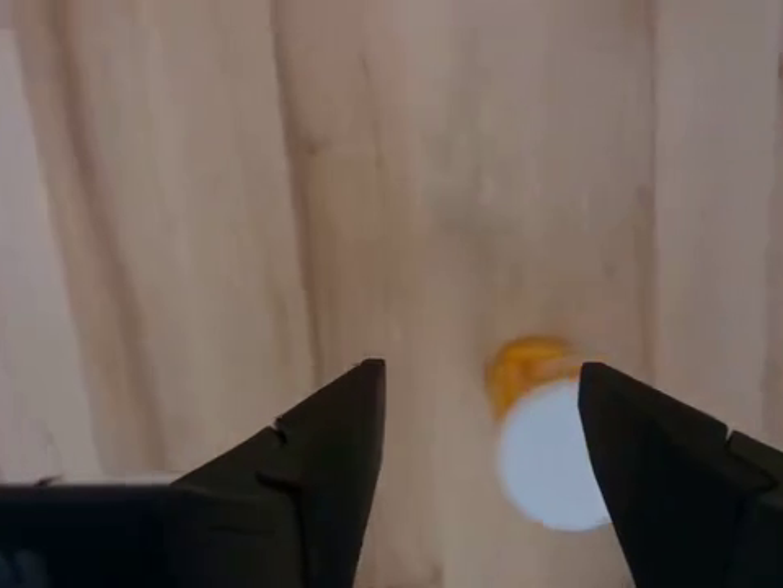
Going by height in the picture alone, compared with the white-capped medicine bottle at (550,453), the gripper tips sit higher.
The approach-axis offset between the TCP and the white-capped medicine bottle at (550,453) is 4.3 cm.
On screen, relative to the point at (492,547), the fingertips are higher.
